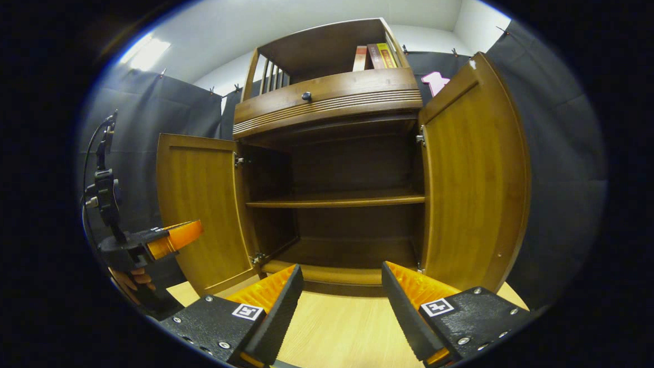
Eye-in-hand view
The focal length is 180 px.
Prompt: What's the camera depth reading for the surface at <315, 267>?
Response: It's roughly 60.4 cm from the lens.

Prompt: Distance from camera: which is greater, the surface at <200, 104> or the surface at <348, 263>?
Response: That's the surface at <200, 104>.

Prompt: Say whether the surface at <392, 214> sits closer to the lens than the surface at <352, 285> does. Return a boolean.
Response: False

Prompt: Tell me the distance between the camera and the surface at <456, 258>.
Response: Somewhere near 21.7 cm.

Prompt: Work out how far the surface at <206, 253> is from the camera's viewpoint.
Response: Approximately 40.5 cm.

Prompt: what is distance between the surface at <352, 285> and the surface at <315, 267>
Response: About 17.4 cm.

